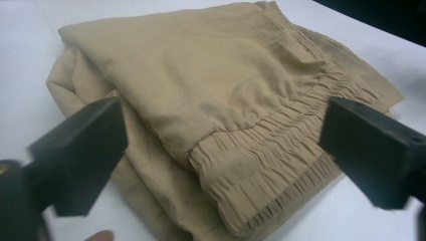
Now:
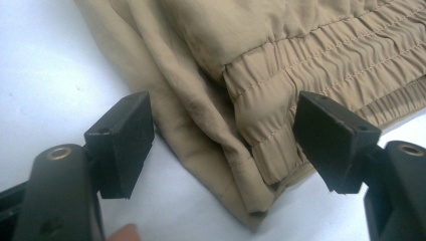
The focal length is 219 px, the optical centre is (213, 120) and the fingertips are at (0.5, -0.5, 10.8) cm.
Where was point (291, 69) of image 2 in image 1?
[250, 146]
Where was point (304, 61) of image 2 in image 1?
[259, 141]
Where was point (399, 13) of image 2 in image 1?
[314, 98]
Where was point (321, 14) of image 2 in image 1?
[260, 111]
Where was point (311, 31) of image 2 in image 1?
[257, 123]
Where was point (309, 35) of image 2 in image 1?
[256, 125]
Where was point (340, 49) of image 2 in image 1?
[282, 128]
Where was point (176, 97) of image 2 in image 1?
[151, 194]
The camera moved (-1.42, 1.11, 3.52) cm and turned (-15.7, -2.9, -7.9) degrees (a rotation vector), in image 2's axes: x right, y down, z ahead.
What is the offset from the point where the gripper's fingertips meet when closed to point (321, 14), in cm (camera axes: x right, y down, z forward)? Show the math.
In image 1: (260, 111)
Lens distortion: small
Corrected for the turn = (260, 111) rotated by (15.7, 2.9, 7.9) degrees = (279, 56)
Shift in x = 279 - 321 = -42 px
Pixels from centre = 279 - 213 = 66 px
Depth = (focal length × move right - pixels from centre × move ahead) / shift = (219 × (-1.42) - 66 × 3.52) / (-42) = (-310.98 - 232.32) / (-42) = -543.3 / (-42) = 12.9 cm
Right of the camera = (x - centre x) × depth / focal length = (321 - 213) × 12.9 / 219 = 6.4 cm
Down from the camera = (y - centre y) × depth / focal length = (14 - 120) × 12.9 / 219 = -6.2 cm
Offset = (right, down, depth) - fingertips = (6.4, -6.2, 12.9) - (0.5, -0.5, 10.8) = (5.9, -5.7, 2.1) cm
Would the fingertips close on that exact spot? no
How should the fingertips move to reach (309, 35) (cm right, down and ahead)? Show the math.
In image 1: (256, 125)
Lens distortion: small
Corrected for the turn = (256, 125) rotated by (15.7, 2.9, 7.9) degrees = (272, 71)
Shift in x = 272 - 309 = -37 px
Pixels from centre = 272 - 213 = 59 px
Depth = (focal length × move right - pixels from centre × move ahead) / shift = (219 × (-1.42) - 59 × 3.52) / (-37) = (-310.98 - 207.68) / (-37) = -518.66 / (-37) = 14.0 cm
Right of the camera = (x - centre x) × depth / focal length = (309 - 213) × 14.0 / 219 = 6.1 cm
Down from the camera = (y - centre y) × depth / focal length = (35 - 120) × 14.0 / 219 = -5.4 cm
Offset = (right, down, depth) - fingertips = (6.1, -5.4, 14.0) - (0.5, -0.5, 10.8) = (5.6, -4.9, 3.2) cm
Would the fingertips close on that exact spot? no
